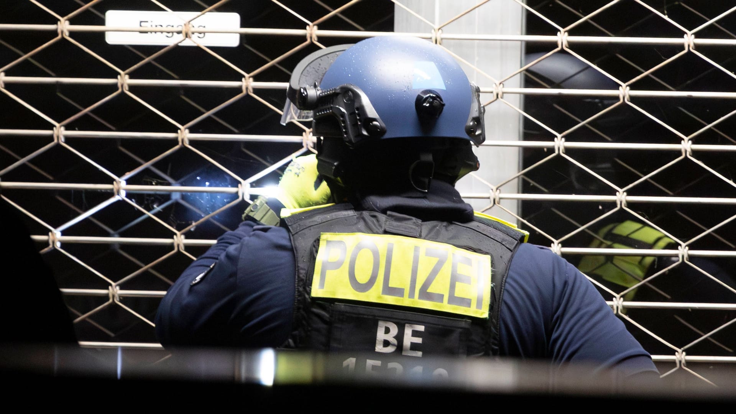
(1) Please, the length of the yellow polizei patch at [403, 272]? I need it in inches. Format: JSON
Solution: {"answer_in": 9}
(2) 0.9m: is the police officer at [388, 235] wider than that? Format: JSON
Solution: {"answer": false}
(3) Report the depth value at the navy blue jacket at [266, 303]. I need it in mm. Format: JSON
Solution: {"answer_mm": 1131}
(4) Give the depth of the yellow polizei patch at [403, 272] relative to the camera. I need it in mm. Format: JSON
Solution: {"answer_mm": 1107}
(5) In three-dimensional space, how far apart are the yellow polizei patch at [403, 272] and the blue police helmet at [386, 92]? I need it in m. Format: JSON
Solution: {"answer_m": 0.28}
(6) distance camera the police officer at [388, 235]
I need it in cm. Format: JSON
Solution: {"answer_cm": 113}
